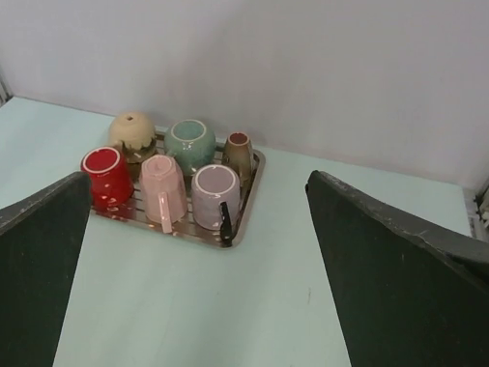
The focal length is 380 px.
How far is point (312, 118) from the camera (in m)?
0.753
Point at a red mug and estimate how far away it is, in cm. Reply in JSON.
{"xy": [105, 166], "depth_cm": 68.8}
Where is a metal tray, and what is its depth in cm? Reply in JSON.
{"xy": [129, 212], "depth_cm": 70.8}
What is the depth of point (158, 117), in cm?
91.3
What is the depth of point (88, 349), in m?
0.531
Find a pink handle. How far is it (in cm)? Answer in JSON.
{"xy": [163, 202], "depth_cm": 63.0}
